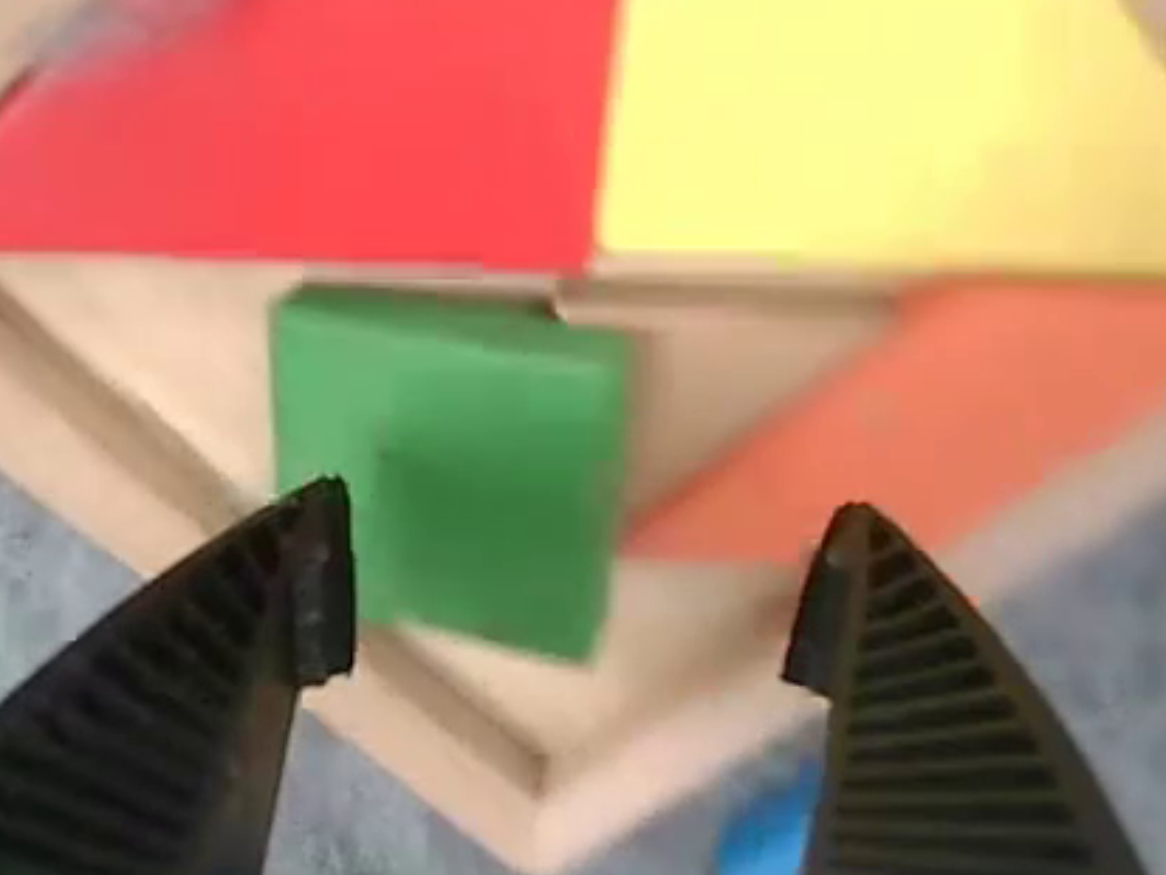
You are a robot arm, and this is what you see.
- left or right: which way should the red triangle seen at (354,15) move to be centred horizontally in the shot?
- Right.
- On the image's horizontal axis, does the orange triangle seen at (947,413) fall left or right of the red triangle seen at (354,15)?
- Right.
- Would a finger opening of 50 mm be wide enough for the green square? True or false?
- True.
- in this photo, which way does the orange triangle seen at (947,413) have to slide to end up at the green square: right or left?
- Left.
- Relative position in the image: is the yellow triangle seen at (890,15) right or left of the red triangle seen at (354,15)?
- Right.
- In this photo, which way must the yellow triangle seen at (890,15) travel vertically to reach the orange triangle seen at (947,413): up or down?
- Down.
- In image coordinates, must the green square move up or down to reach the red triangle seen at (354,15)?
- Up.
